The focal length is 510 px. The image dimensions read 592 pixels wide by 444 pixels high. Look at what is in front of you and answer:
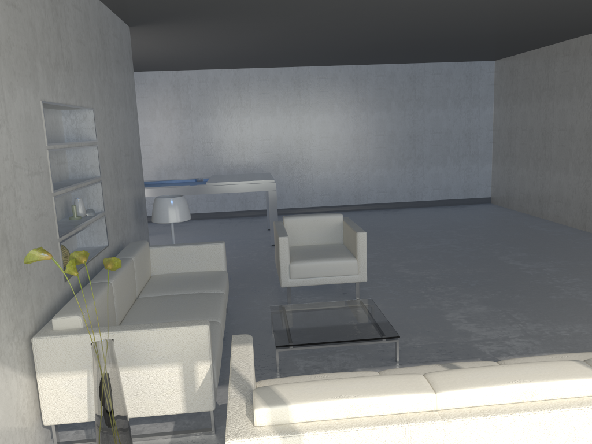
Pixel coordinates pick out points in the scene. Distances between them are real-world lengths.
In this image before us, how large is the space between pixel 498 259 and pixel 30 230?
15.3ft

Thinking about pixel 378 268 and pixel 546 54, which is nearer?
pixel 378 268

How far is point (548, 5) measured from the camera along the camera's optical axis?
15.5 feet

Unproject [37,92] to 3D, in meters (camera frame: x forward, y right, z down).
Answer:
(2.63, -1.33, -0.66)

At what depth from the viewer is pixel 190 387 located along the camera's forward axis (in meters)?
2.44

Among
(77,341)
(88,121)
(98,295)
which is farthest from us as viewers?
(88,121)

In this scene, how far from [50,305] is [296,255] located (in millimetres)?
2252

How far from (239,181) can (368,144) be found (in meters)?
3.28

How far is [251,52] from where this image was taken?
6.85 m

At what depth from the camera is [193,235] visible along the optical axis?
756 cm

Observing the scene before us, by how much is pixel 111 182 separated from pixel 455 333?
9.16ft

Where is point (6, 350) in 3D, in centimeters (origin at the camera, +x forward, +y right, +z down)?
(215, -121, 54)

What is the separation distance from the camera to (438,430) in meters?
1.55

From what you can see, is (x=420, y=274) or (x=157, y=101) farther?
(x=157, y=101)

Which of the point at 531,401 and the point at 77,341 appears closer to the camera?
the point at 531,401

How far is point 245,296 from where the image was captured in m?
4.64

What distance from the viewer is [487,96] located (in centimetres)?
899

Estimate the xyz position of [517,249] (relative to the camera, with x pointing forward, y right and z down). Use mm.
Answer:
(5940, 2562, 318)

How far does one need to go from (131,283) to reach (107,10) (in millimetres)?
2263

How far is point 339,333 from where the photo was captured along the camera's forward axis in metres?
3.24

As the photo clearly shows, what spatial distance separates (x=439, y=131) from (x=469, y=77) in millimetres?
1044

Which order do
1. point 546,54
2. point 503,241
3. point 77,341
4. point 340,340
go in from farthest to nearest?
point 546,54 > point 503,241 > point 340,340 > point 77,341

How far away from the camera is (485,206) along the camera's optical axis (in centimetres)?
901
